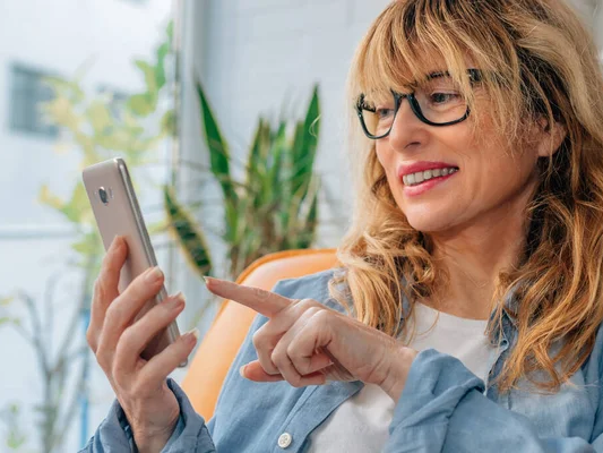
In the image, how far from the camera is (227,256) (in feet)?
7.96

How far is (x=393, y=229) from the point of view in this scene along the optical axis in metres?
1.39

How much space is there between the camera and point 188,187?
3.06 metres

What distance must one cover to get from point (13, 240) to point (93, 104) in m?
0.57

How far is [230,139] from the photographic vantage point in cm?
299

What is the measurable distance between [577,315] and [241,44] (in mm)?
2145

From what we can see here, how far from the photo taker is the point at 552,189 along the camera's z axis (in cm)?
135

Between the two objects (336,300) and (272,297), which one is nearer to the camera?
(272,297)

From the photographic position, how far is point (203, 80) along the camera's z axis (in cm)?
309

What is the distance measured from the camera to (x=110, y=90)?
2.74m

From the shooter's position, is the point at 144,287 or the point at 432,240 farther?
the point at 432,240

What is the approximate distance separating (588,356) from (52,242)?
1.98 meters

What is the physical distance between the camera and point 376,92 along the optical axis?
4.11 ft

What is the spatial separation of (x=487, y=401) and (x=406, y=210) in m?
0.38

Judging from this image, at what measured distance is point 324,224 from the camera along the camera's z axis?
269 centimetres

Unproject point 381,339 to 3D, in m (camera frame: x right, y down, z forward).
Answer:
(0.11, 0.15, 0.98)

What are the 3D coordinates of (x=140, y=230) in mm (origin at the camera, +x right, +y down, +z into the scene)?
(-199, 5, 910)

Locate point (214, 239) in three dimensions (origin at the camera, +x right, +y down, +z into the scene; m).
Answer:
(-0.36, 0.05, 3.06)

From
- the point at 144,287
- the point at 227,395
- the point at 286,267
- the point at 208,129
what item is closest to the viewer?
the point at 144,287

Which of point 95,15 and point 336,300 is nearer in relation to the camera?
point 336,300

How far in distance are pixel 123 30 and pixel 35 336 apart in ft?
3.86

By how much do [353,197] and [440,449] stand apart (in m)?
0.72

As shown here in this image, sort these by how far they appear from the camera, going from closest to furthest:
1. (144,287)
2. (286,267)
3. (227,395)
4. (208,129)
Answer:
(144,287)
(227,395)
(286,267)
(208,129)
